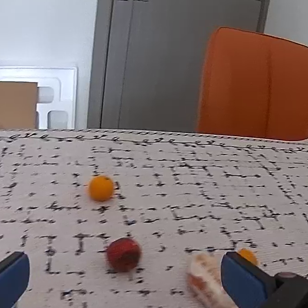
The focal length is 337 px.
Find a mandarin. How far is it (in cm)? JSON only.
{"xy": [101, 188], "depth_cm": 31.7}
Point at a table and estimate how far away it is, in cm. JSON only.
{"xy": [176, 164], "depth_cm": 40.4}
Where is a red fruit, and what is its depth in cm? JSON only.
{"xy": [124, 255], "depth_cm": 23.5}
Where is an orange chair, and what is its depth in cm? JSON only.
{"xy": [270, 87], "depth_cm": 78.1}
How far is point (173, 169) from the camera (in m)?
0.391
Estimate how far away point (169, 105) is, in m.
1.724
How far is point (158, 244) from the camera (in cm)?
27.5
